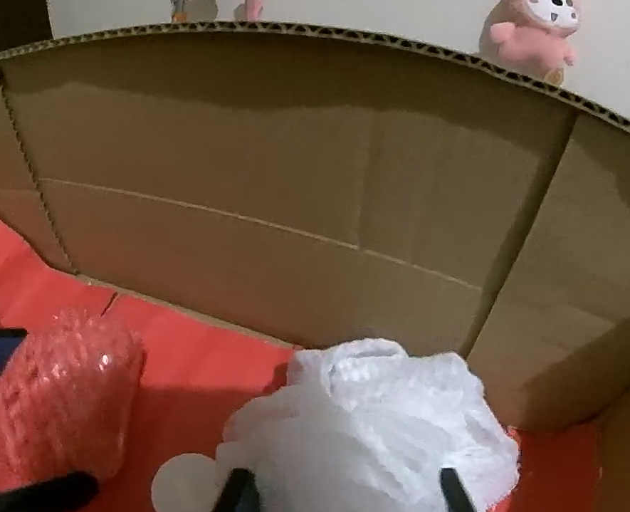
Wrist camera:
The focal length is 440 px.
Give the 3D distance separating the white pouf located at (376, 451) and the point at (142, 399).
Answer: Between the white pouf located at (376, 451) and the point at (142, 399), the distance is 4.7 inches.
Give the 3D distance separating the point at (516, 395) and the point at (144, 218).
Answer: Between the point at (516, 395) and the point at (144, 218), the distance is 6.6 inches.
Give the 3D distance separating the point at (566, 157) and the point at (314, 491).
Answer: Between the point at (566, 157) and the point at (314, 491), the distance is 4.1 inches.
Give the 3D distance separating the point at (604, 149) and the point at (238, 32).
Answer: Between the point at (604, 149) and the point at (238, 32), the distance is 3.8 inches.
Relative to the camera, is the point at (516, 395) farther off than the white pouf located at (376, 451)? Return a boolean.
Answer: true
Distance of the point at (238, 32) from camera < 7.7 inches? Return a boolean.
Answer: true
